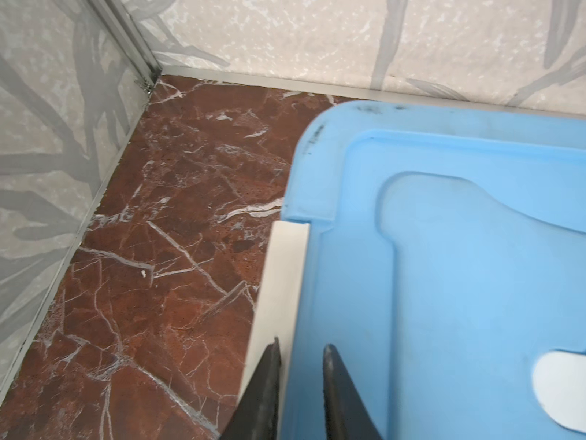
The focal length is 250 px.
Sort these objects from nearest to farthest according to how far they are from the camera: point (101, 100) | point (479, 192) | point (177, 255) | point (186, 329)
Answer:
1. point (479, 192)
2. point (186, 329)
3. point (177, 255)
4. point (101, 100)

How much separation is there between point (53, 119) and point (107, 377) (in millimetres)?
307

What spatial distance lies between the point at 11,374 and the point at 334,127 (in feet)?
1.351

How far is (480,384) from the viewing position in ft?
0.303

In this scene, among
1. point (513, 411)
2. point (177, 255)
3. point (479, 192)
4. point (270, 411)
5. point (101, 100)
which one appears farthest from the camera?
point (101, 100)

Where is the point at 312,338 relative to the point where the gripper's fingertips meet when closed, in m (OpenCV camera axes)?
(0.005, -0.005, 0.007)

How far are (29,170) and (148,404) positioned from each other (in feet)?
0.983

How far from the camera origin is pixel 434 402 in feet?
0.298

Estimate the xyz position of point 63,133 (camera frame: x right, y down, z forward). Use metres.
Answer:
(-0.310, -0.110, 0.345)

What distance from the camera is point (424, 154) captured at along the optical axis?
0.412ft

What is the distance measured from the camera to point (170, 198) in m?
0.334

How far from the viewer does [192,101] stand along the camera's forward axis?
0.386m

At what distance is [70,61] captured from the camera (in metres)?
0.337

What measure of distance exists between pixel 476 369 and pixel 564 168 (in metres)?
0.105

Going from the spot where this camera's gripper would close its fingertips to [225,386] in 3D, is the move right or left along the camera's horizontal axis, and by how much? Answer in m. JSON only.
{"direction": "left", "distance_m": 0.071}

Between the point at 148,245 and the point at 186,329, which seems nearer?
the point at 186,329

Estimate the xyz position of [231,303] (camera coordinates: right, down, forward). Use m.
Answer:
(-0.070, 0.089, 0.284)

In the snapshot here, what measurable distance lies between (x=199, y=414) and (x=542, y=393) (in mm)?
276

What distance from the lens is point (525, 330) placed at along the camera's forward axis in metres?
0.097

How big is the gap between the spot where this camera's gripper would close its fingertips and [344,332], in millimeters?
21

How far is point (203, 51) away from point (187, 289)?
0.349 meters

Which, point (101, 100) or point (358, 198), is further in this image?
point (101, 100)

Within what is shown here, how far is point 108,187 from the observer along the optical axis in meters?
0.347

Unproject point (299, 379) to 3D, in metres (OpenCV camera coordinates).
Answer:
(0.003, 0.058, 0.095)

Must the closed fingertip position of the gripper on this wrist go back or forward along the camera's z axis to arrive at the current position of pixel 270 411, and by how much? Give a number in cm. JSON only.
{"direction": "back", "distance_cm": 2.6}

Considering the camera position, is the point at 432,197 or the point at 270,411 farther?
the point at 432,197

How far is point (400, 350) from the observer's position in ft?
0.319
